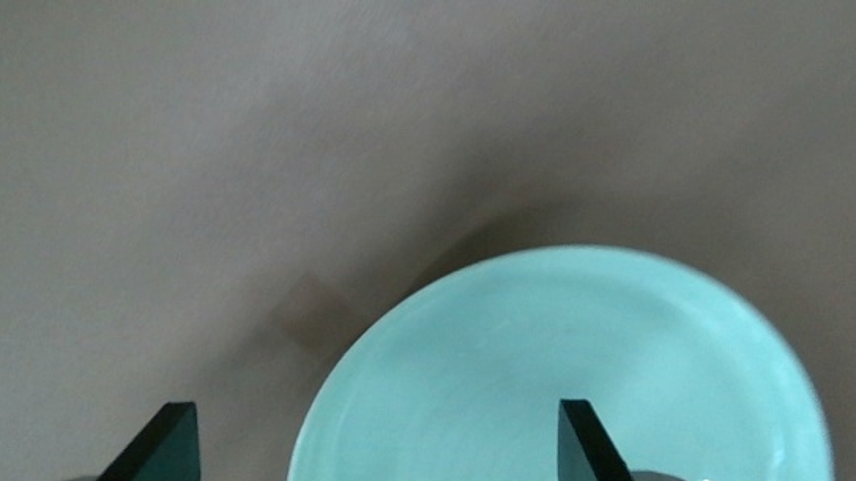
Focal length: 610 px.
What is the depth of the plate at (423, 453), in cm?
20.0
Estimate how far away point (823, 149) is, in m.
0.213
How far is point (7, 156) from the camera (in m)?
0.202
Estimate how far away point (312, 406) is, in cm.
19.5
